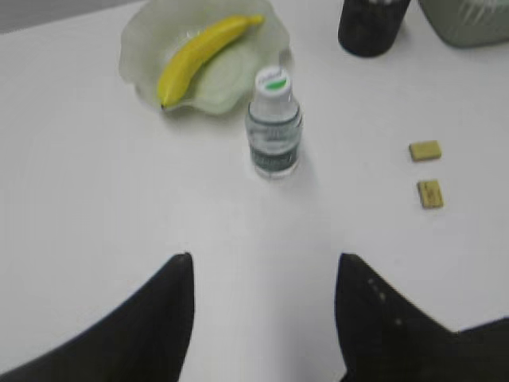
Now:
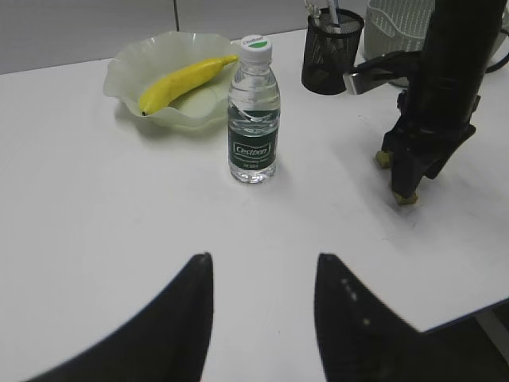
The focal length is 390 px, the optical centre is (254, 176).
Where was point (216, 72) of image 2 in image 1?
[241, 33]
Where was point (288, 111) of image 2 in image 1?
[319, 82]
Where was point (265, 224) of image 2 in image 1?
[285, 230]
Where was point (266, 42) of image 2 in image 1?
[284, 81]
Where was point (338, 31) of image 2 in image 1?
out of view
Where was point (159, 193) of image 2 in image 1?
[185, 190]
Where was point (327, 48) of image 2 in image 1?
[370, 10]
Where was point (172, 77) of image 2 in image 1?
[191, 46]
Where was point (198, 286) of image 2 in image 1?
on the gripper
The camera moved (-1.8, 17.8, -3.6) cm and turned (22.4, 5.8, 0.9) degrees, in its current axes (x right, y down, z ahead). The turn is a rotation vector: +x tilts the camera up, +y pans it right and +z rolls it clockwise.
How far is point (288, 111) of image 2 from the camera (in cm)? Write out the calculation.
In image 1: (319, 82)
Lens distortion: small
With the camera's turn undone = (319, 82) rotated by (-22.4, -5.8, -0.9) degrees = (278, 236)
Disparity in y = 236 - 111 = 125 px
Pixels from centre = 236 - 176 = 60 px
Depth = (focal length · move down - pixels from centre · move ahead) / disparity = (390 · 17.8 - 60 · (-3.6)) / 125 = (6942 - (-216)) / 125 = 7158 / 125 = 57.3 cm
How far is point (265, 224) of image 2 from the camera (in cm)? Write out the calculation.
In image 1: (285, 230)
Lens distortion: small
With the camera's turn undone = (285, 230) rotated by (-22.4, -5.8, -0.9) degrees = (249, 403)
Disparity in y = 403 - 224 = 179 px
Pixels from centre = 403 - 176 = 227 px
Depth = (focal length · move down - pixels from centre · move ahead) / disparity = (390 · 17.8 - 227 · (-3.6)) / 179 = (6942 - (-817.2)) / 179 = 7759.2 / 179 = 43.3 cm
